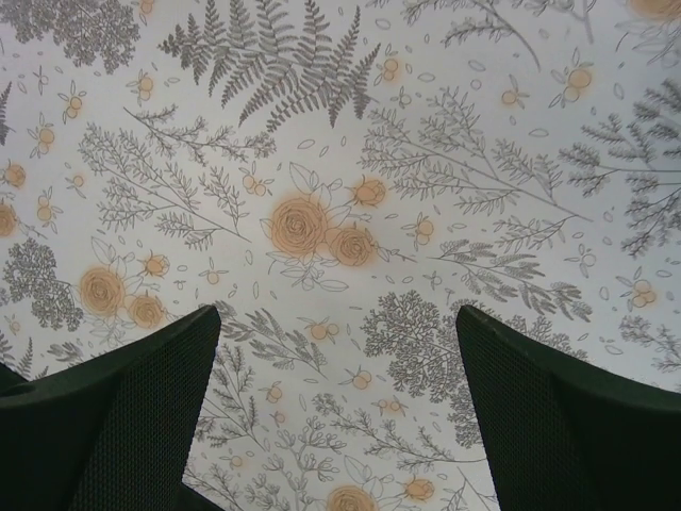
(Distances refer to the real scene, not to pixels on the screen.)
Straight-line distance, the point at (593,238) to the point at (407,285): 123 mm.
By my estimate, the point at (143,147) is 310 mm from the camera.
The distance between the lens and the point at (593,238) is 266 mm.
The point at (213,460) is at a depth of 335 mm.
By my estimate, the point at (407,285) is 290 mm from the camera.
The point at (140,310) lies at roughly 328 mm from the camera.
From where the picture was taken, the point at (468,205) is about 276 mm away.
The z-distance from the camera to the point at (275,146) is 293 mm.
